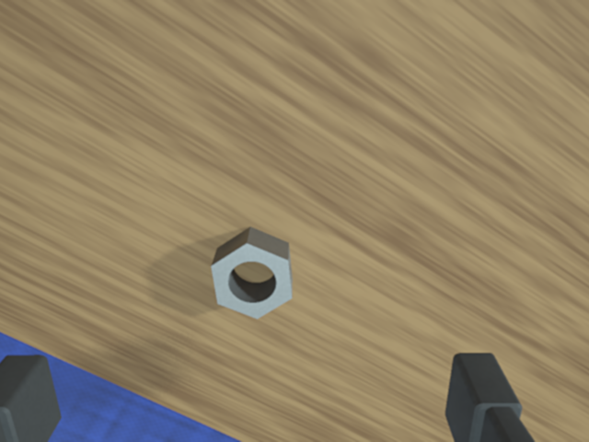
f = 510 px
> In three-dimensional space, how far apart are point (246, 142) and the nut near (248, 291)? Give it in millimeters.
40
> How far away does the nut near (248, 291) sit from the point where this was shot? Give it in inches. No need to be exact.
5
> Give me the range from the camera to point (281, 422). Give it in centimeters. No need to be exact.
16
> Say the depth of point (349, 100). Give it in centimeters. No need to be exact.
12
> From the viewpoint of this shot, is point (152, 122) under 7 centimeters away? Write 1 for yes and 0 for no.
0
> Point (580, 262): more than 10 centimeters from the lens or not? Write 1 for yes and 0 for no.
1
